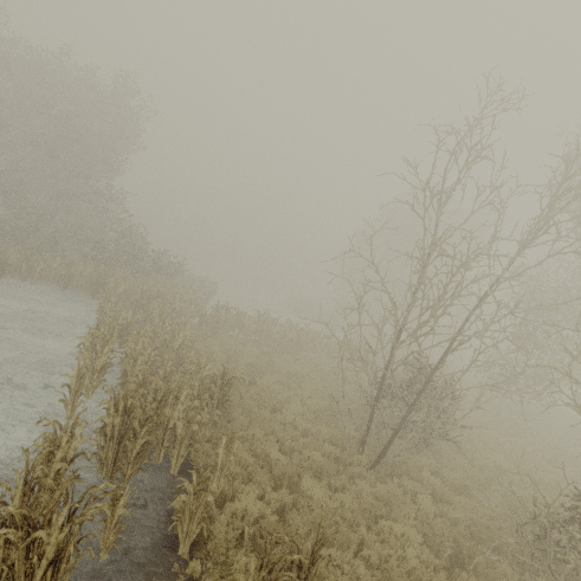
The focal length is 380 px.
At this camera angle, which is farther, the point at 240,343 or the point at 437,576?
the point at 240,343

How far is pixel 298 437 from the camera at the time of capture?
10.2 meters

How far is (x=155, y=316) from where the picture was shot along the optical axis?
15298 millimetres

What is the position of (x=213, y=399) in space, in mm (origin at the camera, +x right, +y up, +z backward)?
(-2098, -2930, -10170)

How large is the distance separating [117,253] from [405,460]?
82.9ft

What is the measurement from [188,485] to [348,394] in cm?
1116

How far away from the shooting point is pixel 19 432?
26.4 ft

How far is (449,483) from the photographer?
11514 millimetres

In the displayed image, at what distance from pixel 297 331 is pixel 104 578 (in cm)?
1737

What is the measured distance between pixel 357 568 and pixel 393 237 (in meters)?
34.9

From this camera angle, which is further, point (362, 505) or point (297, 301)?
point (297, 301)

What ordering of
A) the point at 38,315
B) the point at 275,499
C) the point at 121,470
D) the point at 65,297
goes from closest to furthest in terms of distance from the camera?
1. the point at 121,470
2. the point at 275,499
3. the point at 38,315
4. the point at 65,297

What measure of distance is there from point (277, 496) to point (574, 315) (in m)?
19.8

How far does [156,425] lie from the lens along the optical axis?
762cm

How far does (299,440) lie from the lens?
10.6 metres

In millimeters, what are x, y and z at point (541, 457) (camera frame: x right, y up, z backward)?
(10662, -7119, -16663)

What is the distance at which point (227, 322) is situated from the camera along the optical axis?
861 inches

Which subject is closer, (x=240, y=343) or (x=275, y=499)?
(x=275, y=499)

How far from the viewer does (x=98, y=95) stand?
94.6 ft

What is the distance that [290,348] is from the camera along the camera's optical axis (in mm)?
21545

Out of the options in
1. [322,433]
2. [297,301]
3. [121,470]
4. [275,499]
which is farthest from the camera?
[297,301]

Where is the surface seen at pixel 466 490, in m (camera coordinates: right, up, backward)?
(5.33, -6.08, -11.81)
